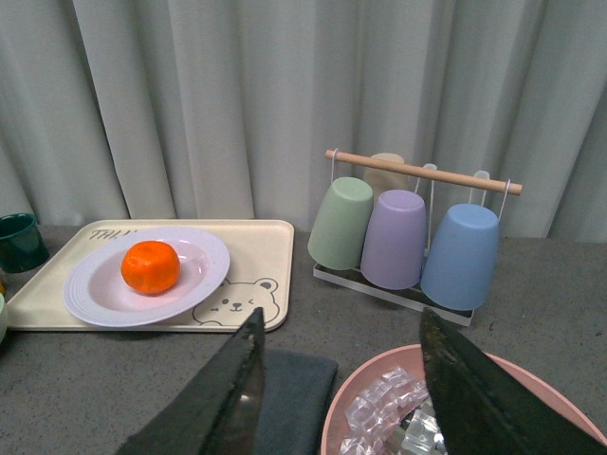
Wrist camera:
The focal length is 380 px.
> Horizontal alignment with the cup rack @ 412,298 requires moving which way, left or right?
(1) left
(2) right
(2) right
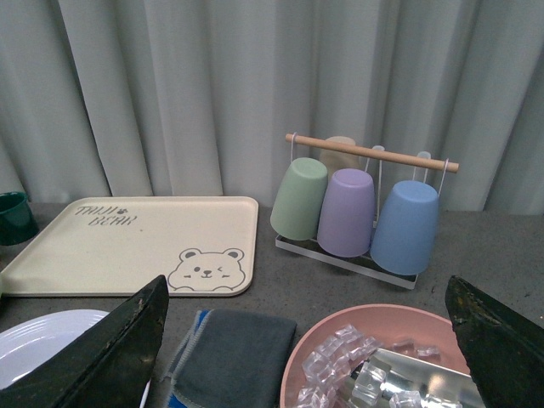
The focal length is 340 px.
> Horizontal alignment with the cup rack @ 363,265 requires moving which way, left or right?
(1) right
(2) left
(1) right
